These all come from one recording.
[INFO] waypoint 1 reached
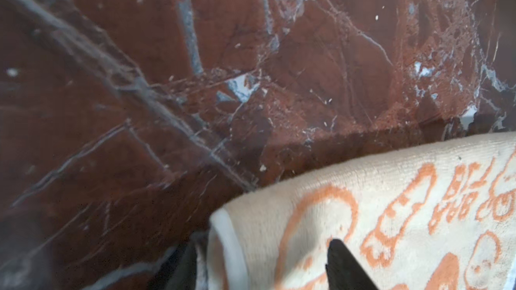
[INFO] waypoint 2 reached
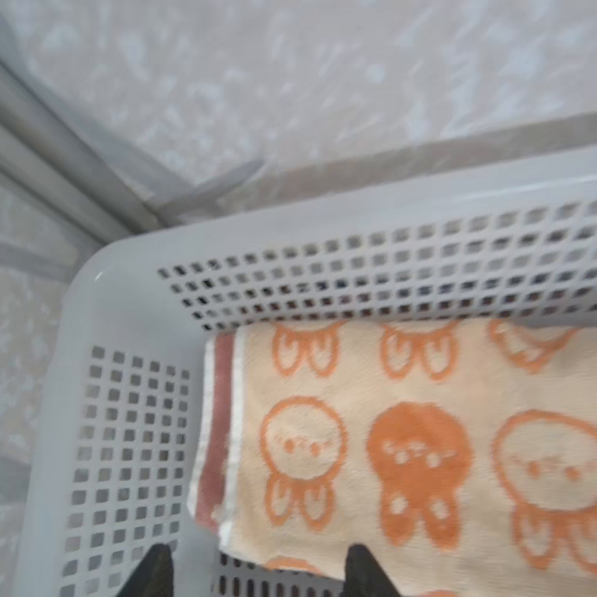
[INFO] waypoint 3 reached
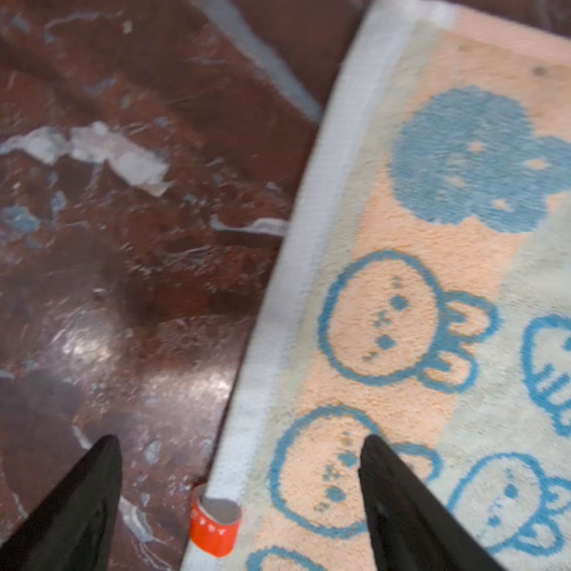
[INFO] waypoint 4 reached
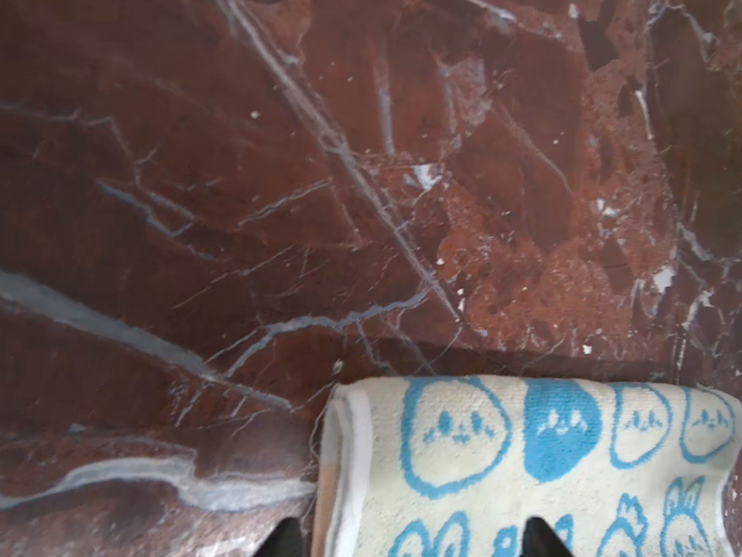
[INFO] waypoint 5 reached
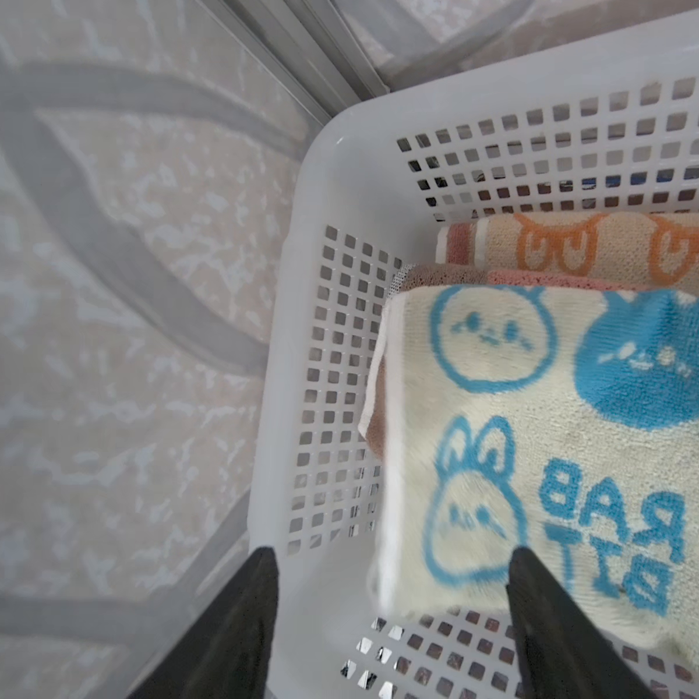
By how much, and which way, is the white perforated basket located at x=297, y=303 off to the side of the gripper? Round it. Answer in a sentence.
It comes to 5 cm to the left.
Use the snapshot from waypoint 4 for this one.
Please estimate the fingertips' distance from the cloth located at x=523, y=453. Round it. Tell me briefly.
Approximately 9 cm.
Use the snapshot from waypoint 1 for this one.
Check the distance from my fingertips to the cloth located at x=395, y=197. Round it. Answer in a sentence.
The cloth located at x=395, y=197 is 8 cm away.
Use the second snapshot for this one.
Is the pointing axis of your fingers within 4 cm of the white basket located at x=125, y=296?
No
